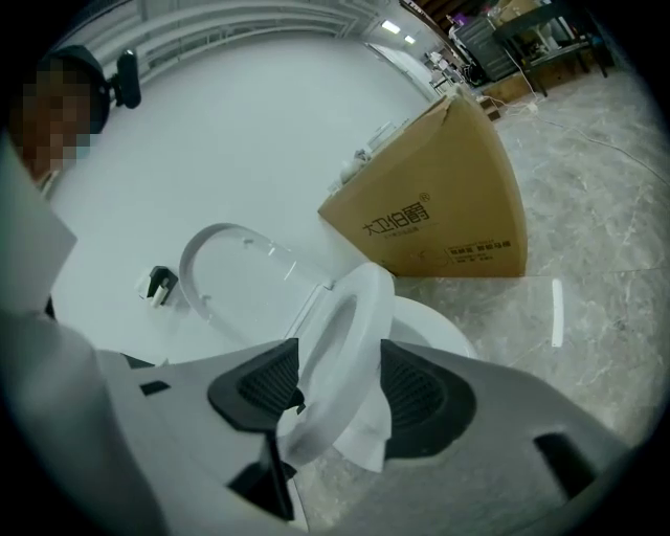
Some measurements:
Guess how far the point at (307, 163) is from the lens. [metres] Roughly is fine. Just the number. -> 0.88
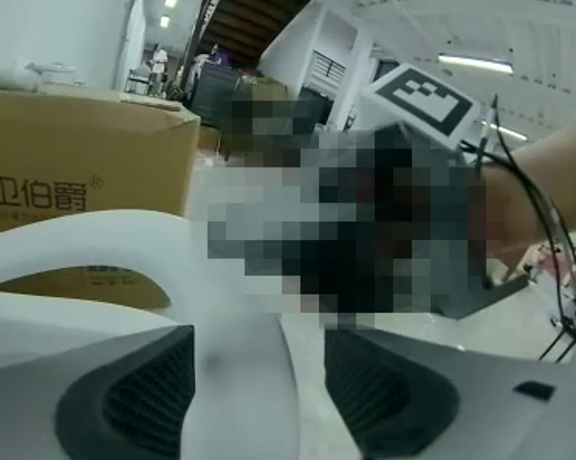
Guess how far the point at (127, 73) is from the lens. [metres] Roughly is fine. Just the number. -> 3.45
